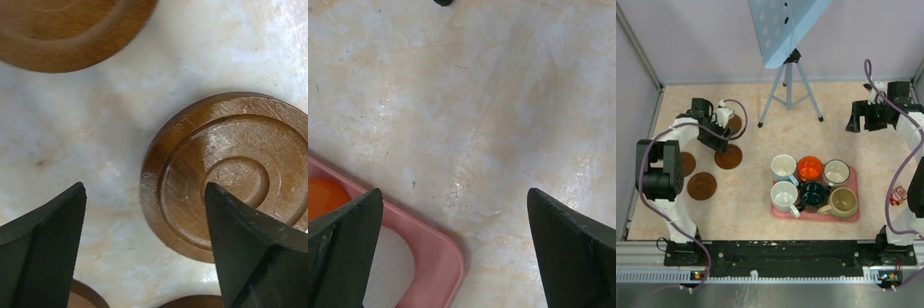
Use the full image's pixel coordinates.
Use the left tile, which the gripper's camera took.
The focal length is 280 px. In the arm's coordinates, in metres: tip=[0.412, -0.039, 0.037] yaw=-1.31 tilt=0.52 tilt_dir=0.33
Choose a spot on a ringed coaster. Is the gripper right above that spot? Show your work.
Ringed coaster: pixel (247, 166)
Where the gripper would land: (146, 181)
Error right in the picture ≈ 0.057 m
Error up in the picture ≈ 0.009 m
Picture right, in the arm's axes = (cos(yaw), sin(yaw)) = (cos(-1.31), sin(-1.31)) = (0.258, -0.966)
Picture up, in the arm's axes = (-sin(yaw), cos(yaw)) = (0.966, 0.258)
Move = error right × picture right + error up × picture up = 0.057 × (0.258, -0.966) + 0.009 × (0.966, 0.258) = (0.023, -0.053) m
Target = tip + move = (0.412, -0.039) + (0.023, -0.053) = (0.435, -0.092) m
Length of the move = √(0.023² + (-0.053)²) = 0.058 m
Lined up (within 0.02 m)? 0.058 ≥ 0.02, so no
